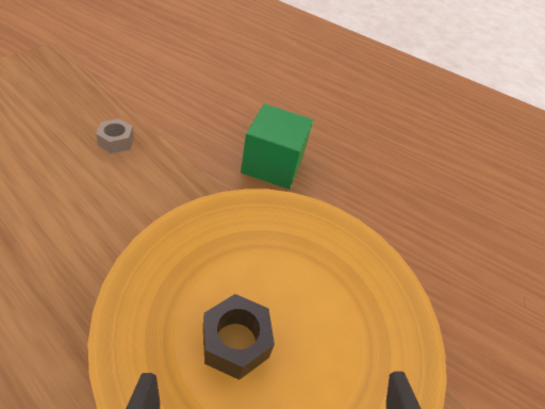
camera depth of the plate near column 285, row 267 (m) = 0.300
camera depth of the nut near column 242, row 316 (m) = 0.260
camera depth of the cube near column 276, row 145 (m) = 0.328
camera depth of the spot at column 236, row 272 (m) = 0.292
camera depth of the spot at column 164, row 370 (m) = 0.240
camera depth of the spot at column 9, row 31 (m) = 0.444
